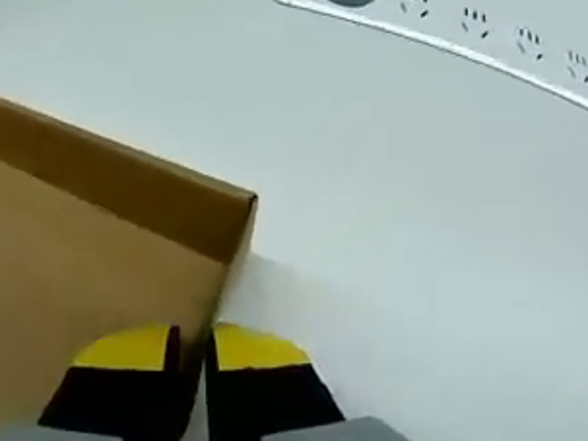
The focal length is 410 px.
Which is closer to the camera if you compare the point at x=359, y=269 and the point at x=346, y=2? point at x=359, y=269
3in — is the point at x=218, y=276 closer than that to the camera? No
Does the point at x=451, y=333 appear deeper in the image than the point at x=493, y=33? No
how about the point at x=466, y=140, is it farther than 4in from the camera Yes
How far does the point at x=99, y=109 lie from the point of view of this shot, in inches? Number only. 8.2
